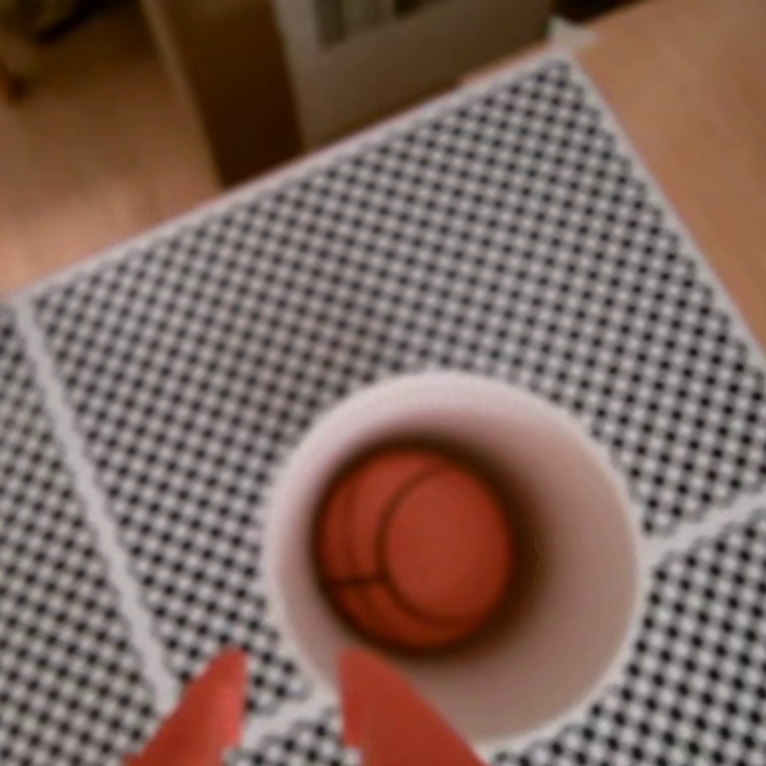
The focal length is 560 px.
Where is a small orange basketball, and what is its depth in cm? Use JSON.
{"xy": [413, 546], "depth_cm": 16.8}
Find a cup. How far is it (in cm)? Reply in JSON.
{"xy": [557, 643], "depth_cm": 14.7}
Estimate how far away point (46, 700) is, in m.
0.234
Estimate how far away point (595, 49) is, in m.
0.253
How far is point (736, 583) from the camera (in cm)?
21.3
